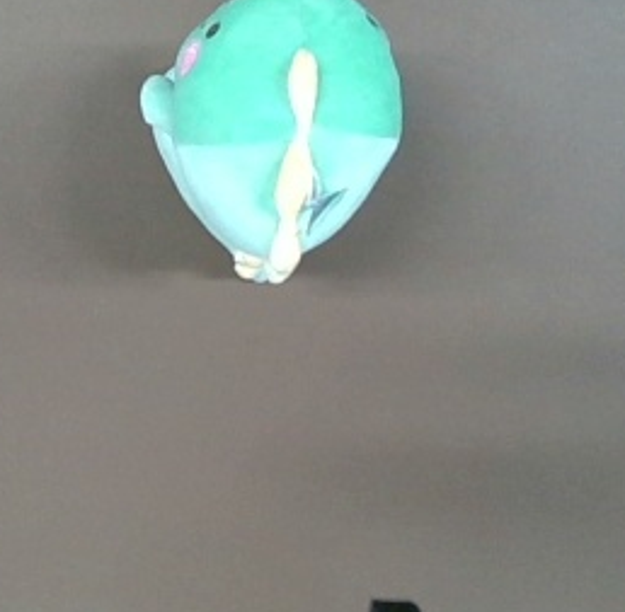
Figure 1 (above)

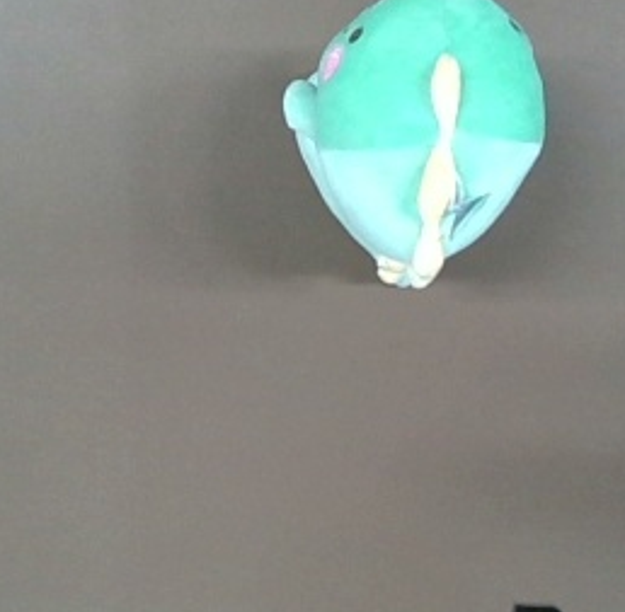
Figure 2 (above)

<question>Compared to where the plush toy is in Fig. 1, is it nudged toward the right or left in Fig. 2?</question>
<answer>right</answer>
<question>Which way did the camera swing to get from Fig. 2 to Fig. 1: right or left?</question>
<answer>right</answer>
